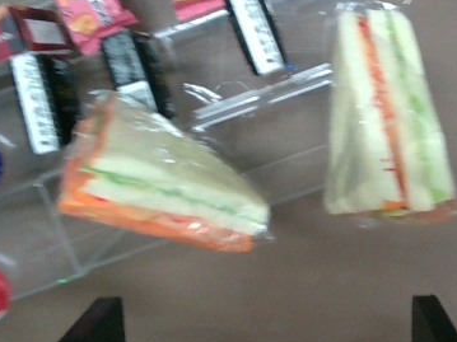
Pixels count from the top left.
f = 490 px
Are the gripper fingertips closer than 83 mm to the sandwich seen at x=390, y=167?
A. Yes
B. No
B
